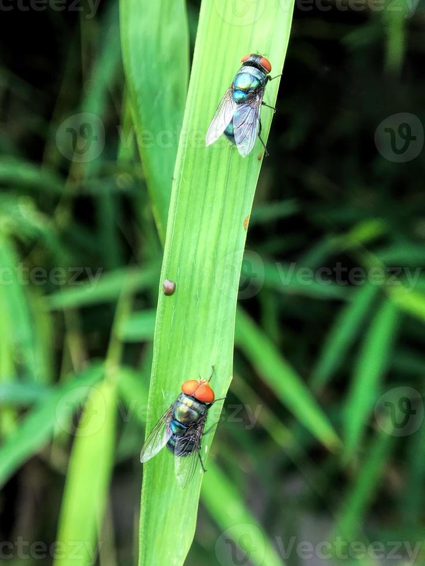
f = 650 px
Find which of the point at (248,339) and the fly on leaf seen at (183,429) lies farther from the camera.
point at (248,339)

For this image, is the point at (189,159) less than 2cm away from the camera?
No.

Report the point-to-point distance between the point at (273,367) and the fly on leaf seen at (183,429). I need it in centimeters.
4

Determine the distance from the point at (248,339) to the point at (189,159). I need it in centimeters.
5

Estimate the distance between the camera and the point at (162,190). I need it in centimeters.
7

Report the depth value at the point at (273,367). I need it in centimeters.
10

